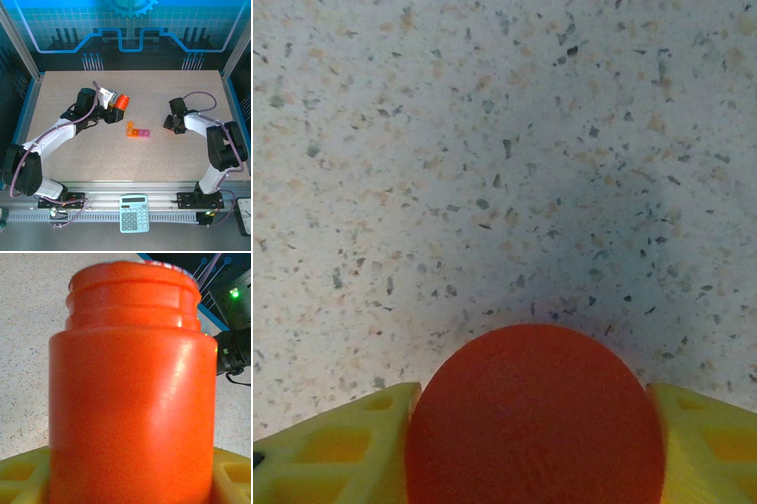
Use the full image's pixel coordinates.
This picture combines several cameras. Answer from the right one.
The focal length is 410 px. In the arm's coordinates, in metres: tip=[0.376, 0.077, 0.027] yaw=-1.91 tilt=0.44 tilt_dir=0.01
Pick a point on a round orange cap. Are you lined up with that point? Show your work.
Round orange cap: pixel (536, 405)
Spot straight below the gripper: (536, 408)
Offset right in the image ≈ 0.002 m
Offset up in the image ≈ 0.006 m
Image right, in the arm's axes = (cos(yaw), sin(yaw)) = (cos(-1.91), sin(-1.91)) = (-0.333, -0.943)
Image up, in the arm's axes = (-sin(yaw), cos(yaw)) = (0.943, -0.333)
Move = offset right · image right + offset up · image up = 0.002 · (-0.333, -0.943) + 0.006 · (0.943, -0.333) = (0.005, -0.004) m
Goal = tip + move = (0.376, 0.077) + (0.005, -0.004) = (0.381, 0.073) m
Length of the move = √(0.005² + (-0.004)²) = 0.006 m
Lined up (within 0.02 m)? 0.006 < 0.02, so yes
